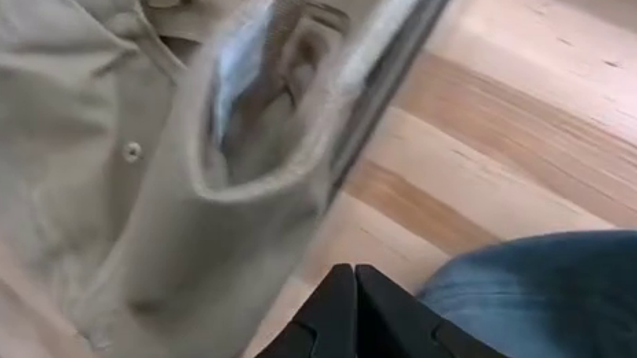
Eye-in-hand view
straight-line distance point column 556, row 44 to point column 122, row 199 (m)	0.19
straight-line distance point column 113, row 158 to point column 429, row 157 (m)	0.13
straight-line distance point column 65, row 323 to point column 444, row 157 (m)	0.20
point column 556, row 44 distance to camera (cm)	19
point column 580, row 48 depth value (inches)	7
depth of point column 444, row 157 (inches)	8
